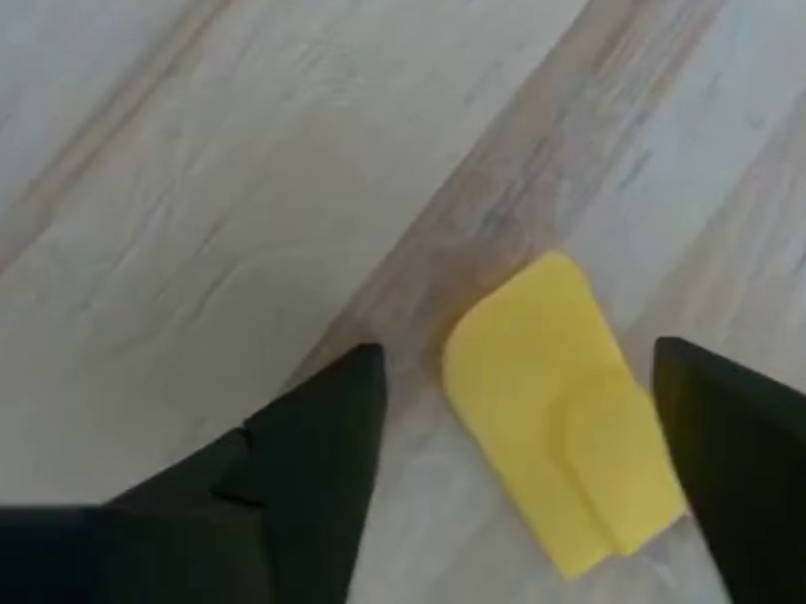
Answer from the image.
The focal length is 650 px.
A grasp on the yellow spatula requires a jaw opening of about 0.03 meters.
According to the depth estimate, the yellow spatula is 0.11 meters from the camera.
